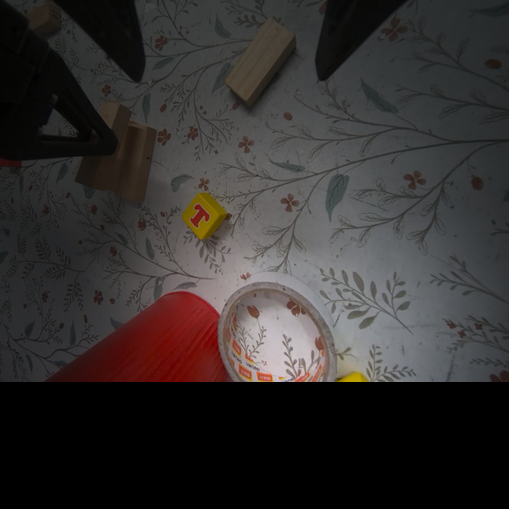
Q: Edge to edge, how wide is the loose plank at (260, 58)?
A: Approx. 3.3 cm.
